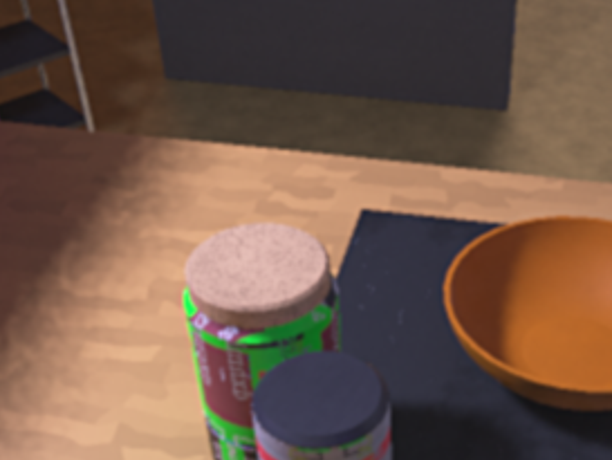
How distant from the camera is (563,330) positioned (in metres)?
0.696

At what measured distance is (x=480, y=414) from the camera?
64.2 centimetres

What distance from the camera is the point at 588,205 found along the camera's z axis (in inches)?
32.59

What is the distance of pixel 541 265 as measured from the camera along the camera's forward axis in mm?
726

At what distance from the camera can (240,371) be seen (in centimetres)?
54.4

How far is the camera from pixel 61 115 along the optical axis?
2.102 m

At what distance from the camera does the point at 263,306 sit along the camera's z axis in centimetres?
52.3
